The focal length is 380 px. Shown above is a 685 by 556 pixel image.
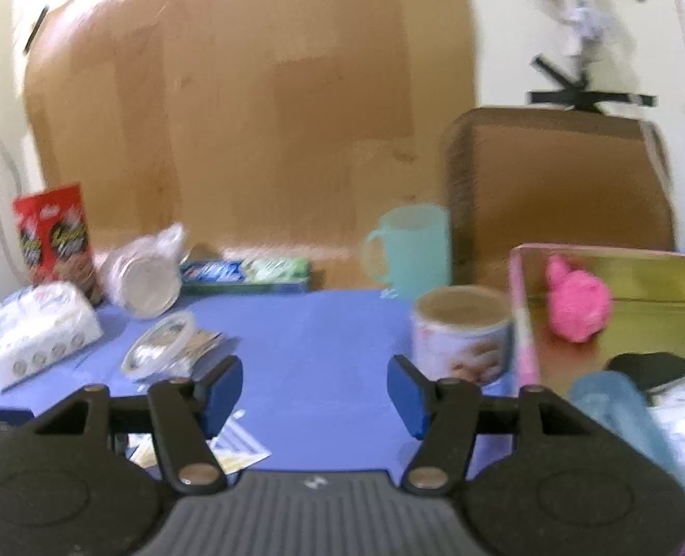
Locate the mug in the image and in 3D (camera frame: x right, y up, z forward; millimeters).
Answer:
(410, 250), at (77, 31, 434)

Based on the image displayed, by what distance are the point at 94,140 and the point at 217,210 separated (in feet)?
0.883

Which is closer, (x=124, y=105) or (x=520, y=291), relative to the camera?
(x=520, y=291)

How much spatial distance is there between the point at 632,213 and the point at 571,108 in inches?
6.61

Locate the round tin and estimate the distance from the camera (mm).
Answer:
[462,340], 272 mm

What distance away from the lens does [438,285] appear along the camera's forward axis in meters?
0.453

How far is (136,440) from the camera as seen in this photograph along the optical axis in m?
0.240

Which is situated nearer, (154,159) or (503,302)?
(503,302)

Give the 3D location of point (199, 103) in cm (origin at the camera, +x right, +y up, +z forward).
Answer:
(-20.5, 25.5, 49.6)

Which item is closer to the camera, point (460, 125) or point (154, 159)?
point (460, 125)

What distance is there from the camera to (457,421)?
0.248 feet

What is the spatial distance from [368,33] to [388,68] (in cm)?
5.5

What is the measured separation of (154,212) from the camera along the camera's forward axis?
57.5cm

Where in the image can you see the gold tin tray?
(661, 281)

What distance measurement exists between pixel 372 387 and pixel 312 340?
3.93 inches

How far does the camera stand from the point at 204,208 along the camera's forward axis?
0.560m

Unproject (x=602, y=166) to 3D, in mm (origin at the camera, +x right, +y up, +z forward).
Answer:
(351, 145, 417)

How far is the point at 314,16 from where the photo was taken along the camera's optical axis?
428mm

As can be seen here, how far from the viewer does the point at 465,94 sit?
0.447 m

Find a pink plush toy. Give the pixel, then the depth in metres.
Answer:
[578, 305], 0.300 metres

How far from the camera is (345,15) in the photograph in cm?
42.3
